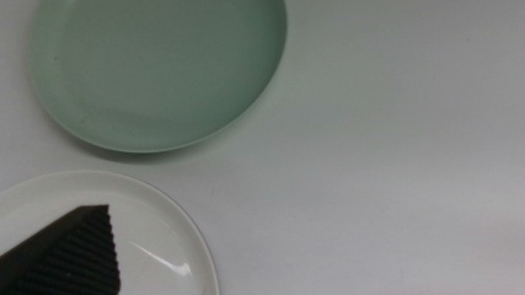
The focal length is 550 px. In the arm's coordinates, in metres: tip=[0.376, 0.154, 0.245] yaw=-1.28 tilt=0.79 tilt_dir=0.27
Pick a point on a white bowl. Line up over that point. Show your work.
White bowl: at (154, 239)
Going straight down, the gripper lands: below the picture
Error right in the picture ≈ -0.108 m
Error up in the picture ≈ 0.051 m
Picture right, in the arm's axes = (cos(yaw), sin(yaw)) = (cos(-1.28), sin(-1.28)) = (0.287, -0.958)
Picture up, in the arm's axes = (-sin(yaw), cos(yaw)) = (0.958, 0.287)
Move = error right · picture right + error up · picture up = -0.108 · (0.287, -0.958) + 0.051 · (0.958, 0.287) = (0.018, 0.118) m
Goal = tip + move = (0.376, 0.154) + (0.018, 0.118) = (0.394, 0.272) m
Length of the move = √(0.018² + 0.118²) = 0.119 m
Lined up already (within 0.02 m)? 0.119 ≥ 0.02, so no
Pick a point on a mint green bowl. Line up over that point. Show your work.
Mint green bowl: at (157, 36)
Going straight down, the gripper lands: below the picture
Error right in the picture ≈ -0.126 m
Error up in the picture ≈ 0.210 m
Picture right, in the arm's axes = (cos(yaw), sin(yaw)) = (cos(-1.28), sin(-1.28)) = (0.287, -0.958)
Picture up, in the arm's axes = (-sin(yaw), cos(yaw)) = (0.958, 0.287)
Move = error right · picture right + error up · picture up = -0.126 · (0.287, -0.958) + 0.210 · (0.958, 0.287) = (0.165, 0.181) m
Goal = tip + move = (0.376, 0.154) + (0.165, 0.181) = (0.541, 0.335) m
Length of the move = √(0.165² + 0.181²) = 0.245 m
Lined up already (within 0.02 m)? 0.245 ≥ 0.02, so no
